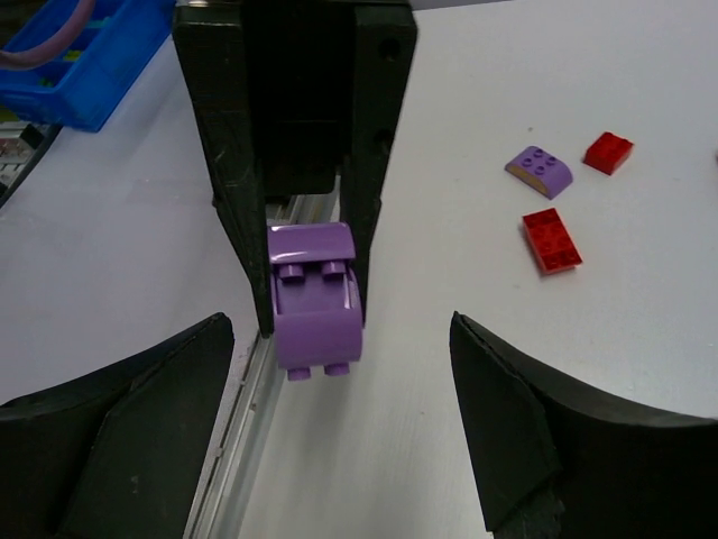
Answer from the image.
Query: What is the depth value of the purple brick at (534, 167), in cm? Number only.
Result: 44.2
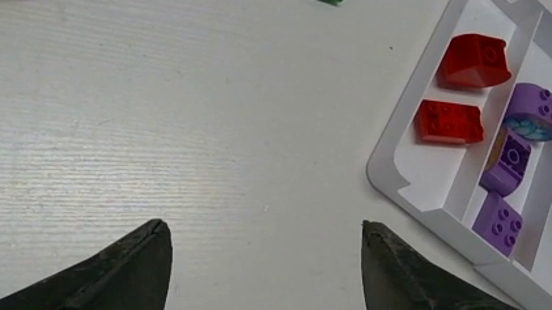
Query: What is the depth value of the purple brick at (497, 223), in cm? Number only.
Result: 42.7
